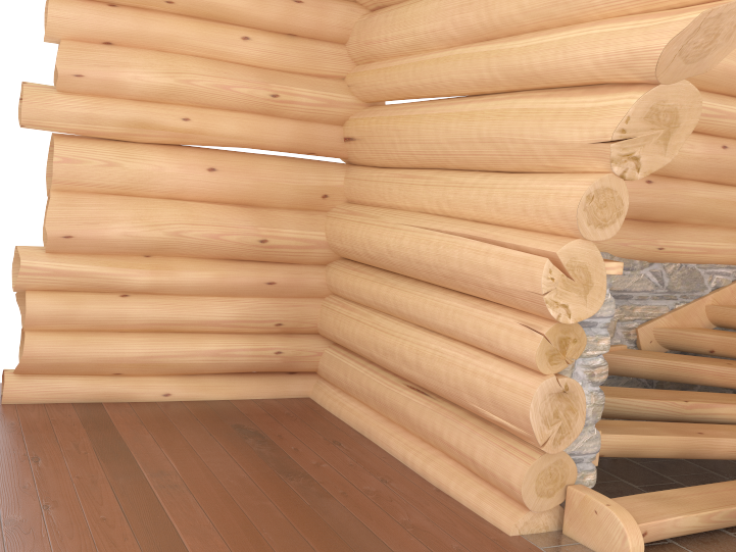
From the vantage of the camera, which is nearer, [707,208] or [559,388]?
[559,388]

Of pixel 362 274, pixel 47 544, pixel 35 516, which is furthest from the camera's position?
pixel 362 274

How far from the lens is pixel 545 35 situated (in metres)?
4.89

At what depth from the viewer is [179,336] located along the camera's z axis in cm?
719

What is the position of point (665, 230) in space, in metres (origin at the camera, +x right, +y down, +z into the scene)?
(2.22, -0.34, 6.65)

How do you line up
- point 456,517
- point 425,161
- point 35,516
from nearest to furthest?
point 35,516 < point 456,517 < point 425,161

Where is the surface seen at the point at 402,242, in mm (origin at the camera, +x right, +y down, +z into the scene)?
(235, -227, 6069)

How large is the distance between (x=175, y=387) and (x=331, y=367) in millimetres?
1224

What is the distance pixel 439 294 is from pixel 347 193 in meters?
1.88

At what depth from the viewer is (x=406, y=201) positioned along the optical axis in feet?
21.2

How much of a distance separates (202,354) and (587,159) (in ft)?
12.2

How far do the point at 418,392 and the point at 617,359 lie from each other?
4.78 feet

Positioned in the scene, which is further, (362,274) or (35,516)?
(362,274)

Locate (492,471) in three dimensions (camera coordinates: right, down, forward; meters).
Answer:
(0.70, 1.10, 5.11)

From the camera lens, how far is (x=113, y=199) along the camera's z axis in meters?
6.83

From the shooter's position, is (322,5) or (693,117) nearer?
(693,117)

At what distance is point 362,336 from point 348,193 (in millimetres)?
1322

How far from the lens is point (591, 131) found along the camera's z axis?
4539mm

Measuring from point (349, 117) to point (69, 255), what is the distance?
2.42 m

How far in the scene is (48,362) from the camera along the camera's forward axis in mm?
6749

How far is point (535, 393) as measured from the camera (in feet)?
15.5

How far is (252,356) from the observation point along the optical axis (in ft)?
24.1

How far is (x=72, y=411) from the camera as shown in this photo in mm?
6657
